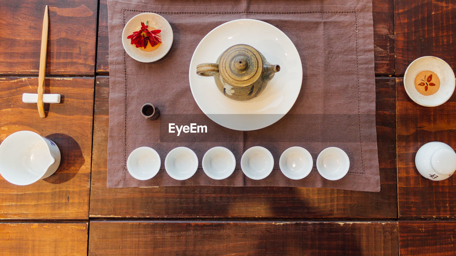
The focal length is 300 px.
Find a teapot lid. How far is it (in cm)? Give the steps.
Position in the image: (241, 65)
Endpoints: (219, 71), (262, 60)
Apparent size = √((262 - 219)² + (71 - 60)²) = 44 px
Physical size ≈ 6.8 cm
Distance from the camera = focal length · physical size / apparent size = 300 · 6.8 / 44 = 46.4 cm
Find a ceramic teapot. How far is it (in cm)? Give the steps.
Position in the image: (239, 72)
Endpoints: (196, 71), (278, 71)
Apparent size = 278 - 196 = 82 px
Physical size ≈ 12.6 cm
Distance from the camera = focal length · physical size / apparent size = 300 · 12.6 / 82 = 46.1 cm
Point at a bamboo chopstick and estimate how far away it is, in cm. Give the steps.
Position in the image: (42, 65)
Endpoints: (40, 116), (46, 5)
Apparent size = √((46 - 40)² + (116 - 5)²) = 111 px
Physical size ≈ 21.1 cm
Distance from the camera = focal length · physical size / apparent size = 300 · 21.1 / 111 = 57.0 cm
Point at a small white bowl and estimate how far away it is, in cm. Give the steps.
Position in the image: (154, 24)
Endpoints: (125, 50), (169, 24)
Apparent size = √((169 - 125)² + (50 - 24)²) = 51 px
Physical size ≈ 9.6 cm
Distance from the camera = focal length · physical size / apparent size = 300 · 9.6 / 51 = 56.5 cm
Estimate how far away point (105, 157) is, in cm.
57.2
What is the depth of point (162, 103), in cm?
56.0
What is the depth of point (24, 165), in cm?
55.5
